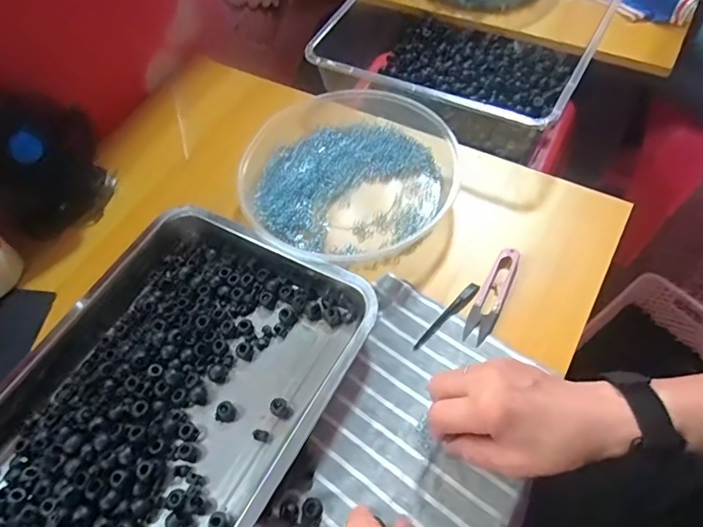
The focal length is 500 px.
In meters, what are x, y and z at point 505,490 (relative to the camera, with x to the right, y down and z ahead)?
(0.117, 0.172, 0.379)

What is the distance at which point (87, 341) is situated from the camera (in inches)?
19.23

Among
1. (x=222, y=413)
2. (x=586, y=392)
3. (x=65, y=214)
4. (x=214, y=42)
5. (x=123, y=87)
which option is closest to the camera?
(x=586, y=392)

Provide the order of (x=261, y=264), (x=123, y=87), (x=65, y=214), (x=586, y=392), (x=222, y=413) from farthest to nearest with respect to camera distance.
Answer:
(x=123, y=87) → (x=65, y=214) → (x=261, y=264) → (x=222, y=413) → (x=586, y=392)

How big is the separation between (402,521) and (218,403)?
0.591ft

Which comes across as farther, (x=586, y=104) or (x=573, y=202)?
(x=586, y=104)

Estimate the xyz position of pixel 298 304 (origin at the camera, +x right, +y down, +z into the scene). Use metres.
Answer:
(-0.049, 0.039, 0.466)

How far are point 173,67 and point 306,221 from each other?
31.6 cm

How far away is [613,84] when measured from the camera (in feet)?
2.86

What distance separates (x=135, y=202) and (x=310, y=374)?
299mm

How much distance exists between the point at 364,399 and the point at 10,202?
412mm

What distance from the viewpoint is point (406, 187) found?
53.6 cm

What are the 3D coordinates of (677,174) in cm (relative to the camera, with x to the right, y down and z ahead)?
(57.2, -15.6, 87.6)

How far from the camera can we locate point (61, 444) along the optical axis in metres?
0.41

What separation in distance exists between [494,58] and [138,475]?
2.114 ft

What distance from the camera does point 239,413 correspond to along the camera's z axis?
429 millimetres

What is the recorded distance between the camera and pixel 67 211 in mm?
547

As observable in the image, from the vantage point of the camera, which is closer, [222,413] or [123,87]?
[222,413]

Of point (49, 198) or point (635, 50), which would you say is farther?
point (635, 50)

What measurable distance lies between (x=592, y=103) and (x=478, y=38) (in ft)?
1.08

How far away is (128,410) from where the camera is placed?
41.8 cm

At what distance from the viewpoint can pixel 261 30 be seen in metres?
0.80

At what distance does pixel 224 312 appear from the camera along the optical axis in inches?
18.61
